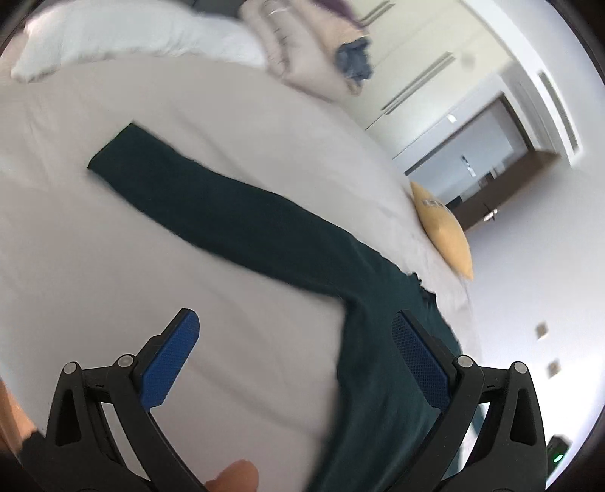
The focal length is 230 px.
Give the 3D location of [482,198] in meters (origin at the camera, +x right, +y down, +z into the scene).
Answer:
(2.217, -0.554, 2.105)

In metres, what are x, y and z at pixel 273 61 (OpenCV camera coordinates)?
(-0.097, -0.791, 0.785)

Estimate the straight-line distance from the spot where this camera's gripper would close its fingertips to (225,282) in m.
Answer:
0.137

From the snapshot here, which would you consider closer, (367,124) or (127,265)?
(127,265)

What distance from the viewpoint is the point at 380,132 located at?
7.174ft

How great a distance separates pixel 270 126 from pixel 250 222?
1.133ft

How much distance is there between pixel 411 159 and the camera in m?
2.528

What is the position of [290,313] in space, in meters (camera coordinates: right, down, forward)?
(-0.006, 0.084, 0.279)

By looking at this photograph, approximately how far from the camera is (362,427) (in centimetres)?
22.7

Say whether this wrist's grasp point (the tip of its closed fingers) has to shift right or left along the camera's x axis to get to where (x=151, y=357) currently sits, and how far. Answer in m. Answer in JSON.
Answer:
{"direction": "left", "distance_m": 0.051}

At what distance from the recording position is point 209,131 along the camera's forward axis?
365mm

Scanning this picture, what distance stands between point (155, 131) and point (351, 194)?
0.492 m

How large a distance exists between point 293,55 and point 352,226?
2.627 ft

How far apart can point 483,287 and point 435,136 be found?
69.67 inches

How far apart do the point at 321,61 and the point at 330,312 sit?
3.159 feet

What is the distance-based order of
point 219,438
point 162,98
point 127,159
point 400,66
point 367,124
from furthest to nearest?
point 367,124 > point 400,66 > point 162,98 > point 127,159 > point 219,438

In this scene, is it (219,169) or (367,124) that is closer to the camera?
(219,169)

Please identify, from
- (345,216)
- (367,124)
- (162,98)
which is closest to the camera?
(162,98)

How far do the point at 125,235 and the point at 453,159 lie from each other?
12.067ft

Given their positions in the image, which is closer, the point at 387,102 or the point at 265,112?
the point at 265,112

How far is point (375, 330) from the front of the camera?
13.64 inches

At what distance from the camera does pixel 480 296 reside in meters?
1.618

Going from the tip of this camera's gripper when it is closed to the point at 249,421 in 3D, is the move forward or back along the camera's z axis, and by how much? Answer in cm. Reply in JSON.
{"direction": "forward", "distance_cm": 4.3}

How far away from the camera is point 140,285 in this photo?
0.590ft

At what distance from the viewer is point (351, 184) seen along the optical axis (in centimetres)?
65.6

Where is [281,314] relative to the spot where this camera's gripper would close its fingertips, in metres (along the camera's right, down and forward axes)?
(-0.017, 0.048, 0.139)

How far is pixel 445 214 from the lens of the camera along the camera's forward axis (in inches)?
36.74
